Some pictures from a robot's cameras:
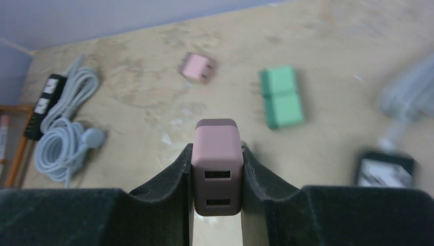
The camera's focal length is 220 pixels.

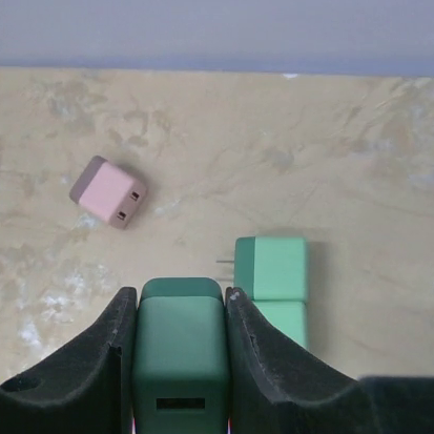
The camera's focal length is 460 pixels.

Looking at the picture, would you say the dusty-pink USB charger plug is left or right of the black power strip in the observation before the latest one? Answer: right
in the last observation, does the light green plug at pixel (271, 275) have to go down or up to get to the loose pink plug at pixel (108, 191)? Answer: up
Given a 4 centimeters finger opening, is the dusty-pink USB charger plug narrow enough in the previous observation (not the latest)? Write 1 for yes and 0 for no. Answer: 1
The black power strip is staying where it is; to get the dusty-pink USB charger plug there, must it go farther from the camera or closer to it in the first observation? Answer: farther
